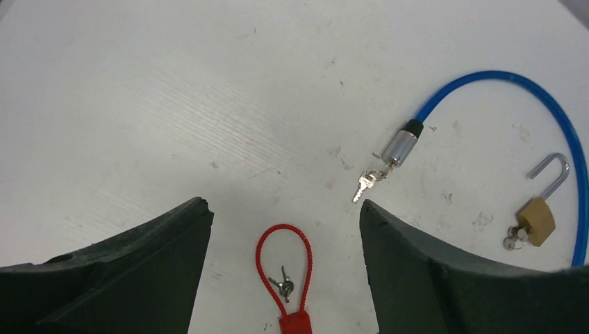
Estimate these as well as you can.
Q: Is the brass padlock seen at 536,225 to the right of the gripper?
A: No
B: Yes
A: B
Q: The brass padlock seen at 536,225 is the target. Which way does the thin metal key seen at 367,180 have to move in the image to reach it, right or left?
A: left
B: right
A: B
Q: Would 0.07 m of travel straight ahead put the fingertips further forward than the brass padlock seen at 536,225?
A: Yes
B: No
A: B
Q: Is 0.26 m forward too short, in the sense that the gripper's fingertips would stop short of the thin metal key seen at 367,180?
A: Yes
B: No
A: B
